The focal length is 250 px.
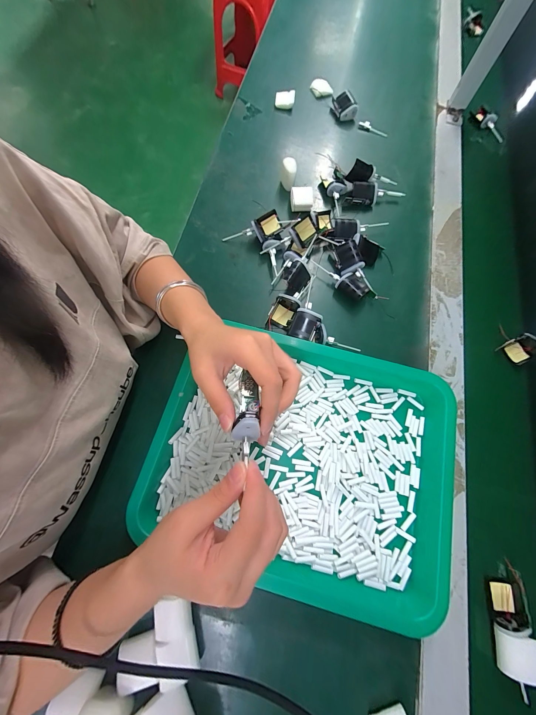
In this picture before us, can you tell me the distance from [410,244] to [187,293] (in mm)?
359

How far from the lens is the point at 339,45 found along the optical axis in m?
0.579

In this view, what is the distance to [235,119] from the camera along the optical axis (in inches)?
18.83

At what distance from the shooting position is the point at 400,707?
23.9 cm

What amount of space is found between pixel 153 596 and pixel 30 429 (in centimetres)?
15.3

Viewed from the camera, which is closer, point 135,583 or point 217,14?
point 135,583

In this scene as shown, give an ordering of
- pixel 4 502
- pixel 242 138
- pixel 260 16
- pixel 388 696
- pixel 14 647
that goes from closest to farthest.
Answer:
pixel 14 647
pixel 4 502
pixel 388 696
pixel 242 138
pixel 260 16

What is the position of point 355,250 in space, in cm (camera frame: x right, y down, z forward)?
(12.8, -15.6, 37.2)

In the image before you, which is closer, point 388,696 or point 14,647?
point 14,647

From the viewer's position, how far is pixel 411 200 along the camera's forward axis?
439 millimetres

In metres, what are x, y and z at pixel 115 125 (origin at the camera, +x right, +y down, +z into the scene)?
(-0.881, -1.342, 1.477)

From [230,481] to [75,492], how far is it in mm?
173

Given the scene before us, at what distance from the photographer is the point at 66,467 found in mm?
226

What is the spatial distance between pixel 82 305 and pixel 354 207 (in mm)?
426

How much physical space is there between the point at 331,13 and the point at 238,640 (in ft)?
3.871

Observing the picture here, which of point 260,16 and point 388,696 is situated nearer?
point 388,696

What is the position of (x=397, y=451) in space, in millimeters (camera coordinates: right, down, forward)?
(157, 114, 309)

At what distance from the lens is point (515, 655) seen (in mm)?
251

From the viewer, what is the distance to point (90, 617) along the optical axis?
0.585 ft

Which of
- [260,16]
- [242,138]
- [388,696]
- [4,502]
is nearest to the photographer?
[4,502]

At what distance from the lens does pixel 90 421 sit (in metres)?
0.240

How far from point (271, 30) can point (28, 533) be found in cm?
99.5

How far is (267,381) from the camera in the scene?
187 mm
